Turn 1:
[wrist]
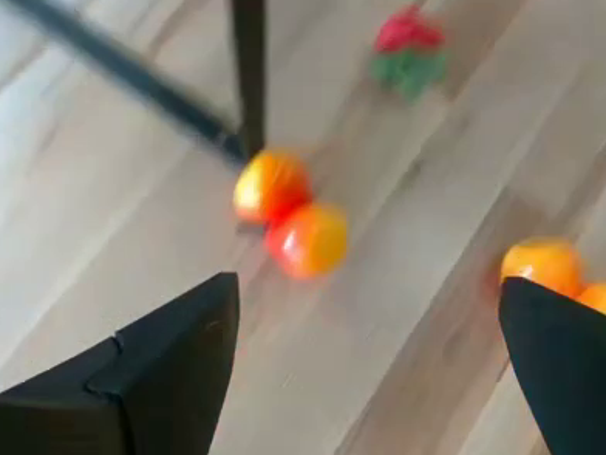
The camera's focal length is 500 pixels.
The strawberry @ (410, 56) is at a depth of 0.232 metres.
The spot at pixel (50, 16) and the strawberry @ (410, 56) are 0.179 metres apart.
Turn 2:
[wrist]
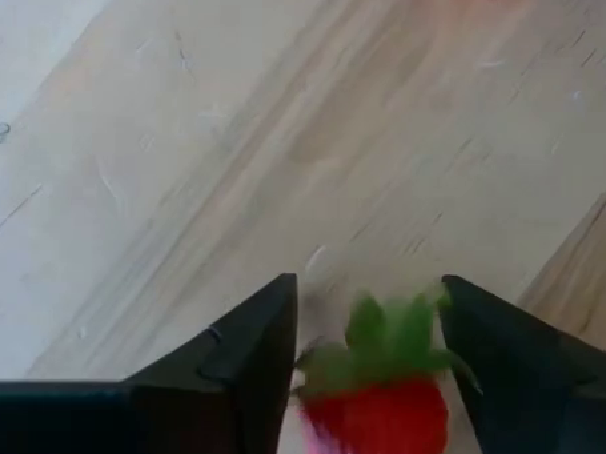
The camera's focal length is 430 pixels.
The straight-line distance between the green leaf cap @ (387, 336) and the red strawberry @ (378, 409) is 0.018 metres.
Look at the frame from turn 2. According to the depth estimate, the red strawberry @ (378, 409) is 0.092 metres from the camera.
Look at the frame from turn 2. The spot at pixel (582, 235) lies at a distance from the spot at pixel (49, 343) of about 0.141 metres.
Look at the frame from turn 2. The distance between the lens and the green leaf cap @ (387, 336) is 0.103 metres.
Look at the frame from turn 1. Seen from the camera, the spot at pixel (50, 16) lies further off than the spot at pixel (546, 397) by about 0.166 metres.
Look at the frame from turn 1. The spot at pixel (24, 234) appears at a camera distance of 0.226 metres.
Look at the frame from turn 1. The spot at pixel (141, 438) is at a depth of 0.065 metres.
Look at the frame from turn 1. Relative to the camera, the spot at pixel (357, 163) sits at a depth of 0.242 metres.
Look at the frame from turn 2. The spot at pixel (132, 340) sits 0.115 metres from the camera.
